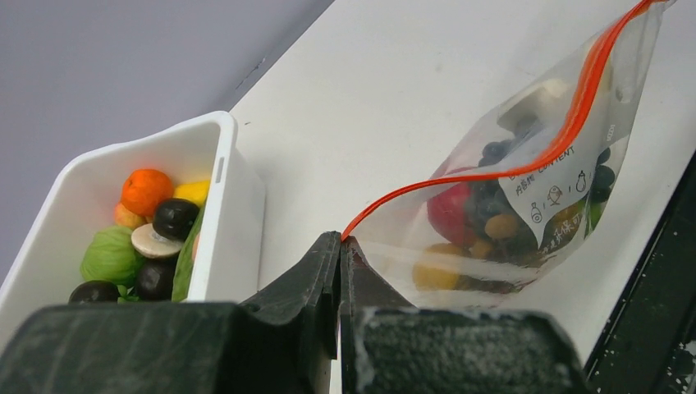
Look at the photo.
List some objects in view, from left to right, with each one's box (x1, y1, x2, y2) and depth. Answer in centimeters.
- white plastic bin: [0, 112, 265, 350]; 54.8 cm
- green lettuce: [80, 226, 144, 287]; 49.0 cm
- yellow fruit: [114, 203, 146, 230]; 54.9 cm
- orange fruit: [120, 169, 174, 217]; 52.1 cm
- sliced mushroom: [131, 223, 183, 259]; 50.6 cm
- yellow fruit: [173, 181, 210, 208]; 55.3 cm

